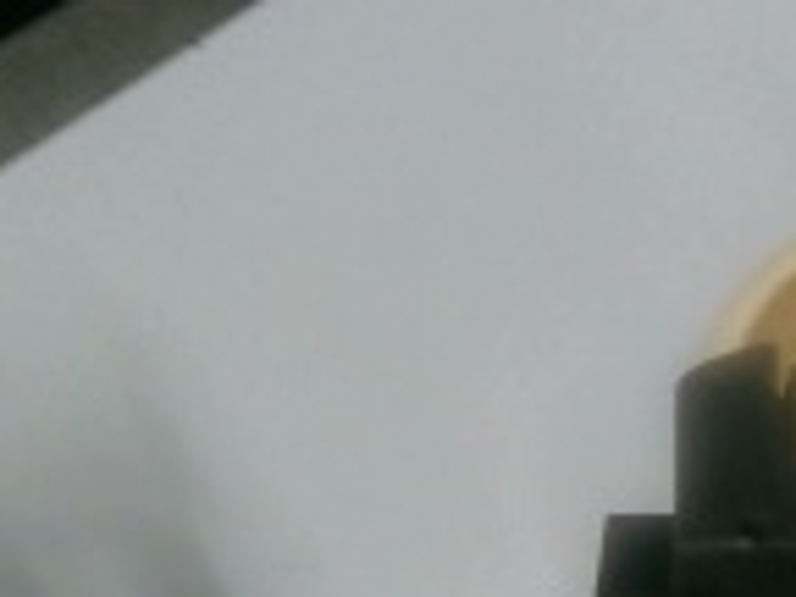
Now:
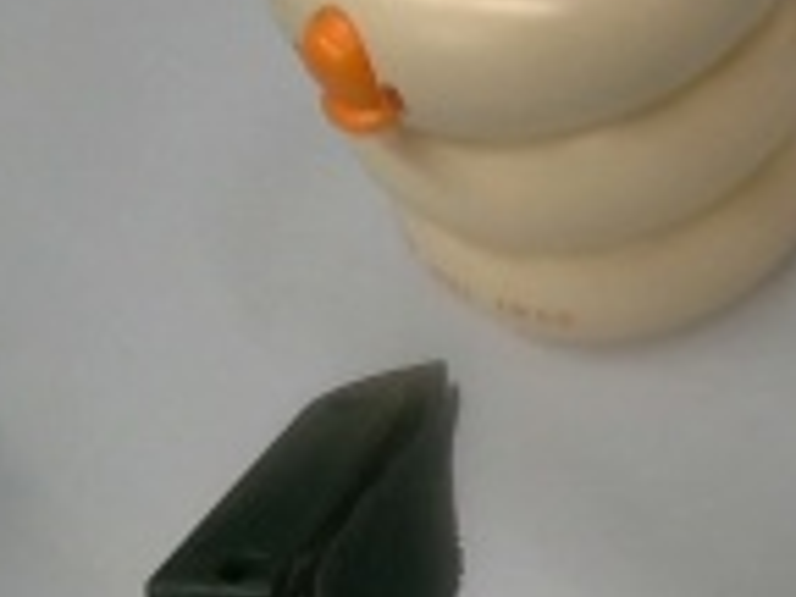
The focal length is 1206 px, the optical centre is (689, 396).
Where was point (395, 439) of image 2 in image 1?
on the gripper
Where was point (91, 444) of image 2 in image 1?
out of view
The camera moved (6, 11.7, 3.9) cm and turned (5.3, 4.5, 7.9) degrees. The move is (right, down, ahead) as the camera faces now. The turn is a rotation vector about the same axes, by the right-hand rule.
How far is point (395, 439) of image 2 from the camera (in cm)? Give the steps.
Match in image 1: it moves with the camera, so can't triangulate
Depth: about 9.0 cm
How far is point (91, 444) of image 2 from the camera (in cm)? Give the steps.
Match in image 1: out of view, so can't triangulate
Depth: about 28.1 cm
